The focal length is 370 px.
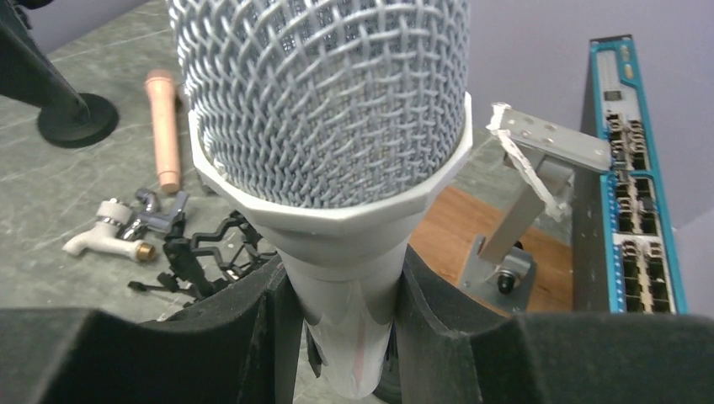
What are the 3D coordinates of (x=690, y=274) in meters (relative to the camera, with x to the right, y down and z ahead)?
(0.519, 0.118, 0.574)

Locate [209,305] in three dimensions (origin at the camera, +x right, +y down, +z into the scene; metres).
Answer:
(-0.034, 0.023, 0.081)

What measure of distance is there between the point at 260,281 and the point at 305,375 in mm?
393

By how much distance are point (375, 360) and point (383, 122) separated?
11.2 cm

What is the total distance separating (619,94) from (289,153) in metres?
0.429

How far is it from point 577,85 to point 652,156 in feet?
1.007

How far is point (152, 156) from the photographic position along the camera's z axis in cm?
57.4

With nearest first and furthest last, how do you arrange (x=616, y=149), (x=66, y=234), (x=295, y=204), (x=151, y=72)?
(x=295, y=204) → (x=616, y=149) → (x=66, y=234) → (x=151, y=72)

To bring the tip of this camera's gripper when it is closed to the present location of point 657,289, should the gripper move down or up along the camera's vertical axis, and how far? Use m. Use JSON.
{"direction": "down", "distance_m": 0.043}

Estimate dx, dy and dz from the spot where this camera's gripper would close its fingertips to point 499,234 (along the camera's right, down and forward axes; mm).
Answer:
(170, 22, 290)

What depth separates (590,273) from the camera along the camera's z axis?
35.7 centimetres

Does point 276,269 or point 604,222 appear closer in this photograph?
point 276,269

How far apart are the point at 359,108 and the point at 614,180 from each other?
12.95 inches

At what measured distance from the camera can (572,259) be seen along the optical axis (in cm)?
56.6

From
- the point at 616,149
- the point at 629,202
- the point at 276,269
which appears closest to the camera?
the point at 276,269

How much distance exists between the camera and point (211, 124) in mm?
64

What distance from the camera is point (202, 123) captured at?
0.065 meters

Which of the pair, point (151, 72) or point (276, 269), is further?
point (151, 72)

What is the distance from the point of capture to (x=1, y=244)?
47.0cm

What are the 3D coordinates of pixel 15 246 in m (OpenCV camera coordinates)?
(-0.454, 0.060, 0.471)

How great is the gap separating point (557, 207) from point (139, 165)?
1.893ft

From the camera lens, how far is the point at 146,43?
27.99 inches

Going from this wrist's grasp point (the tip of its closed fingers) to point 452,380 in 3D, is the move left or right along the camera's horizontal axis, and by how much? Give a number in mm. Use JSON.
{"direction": "right", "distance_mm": 19}

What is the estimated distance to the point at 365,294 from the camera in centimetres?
9.7

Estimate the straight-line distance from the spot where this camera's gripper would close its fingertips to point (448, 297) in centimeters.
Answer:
6.9

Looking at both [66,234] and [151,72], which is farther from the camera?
[151,72]

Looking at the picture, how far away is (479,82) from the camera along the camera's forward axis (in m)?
0.649
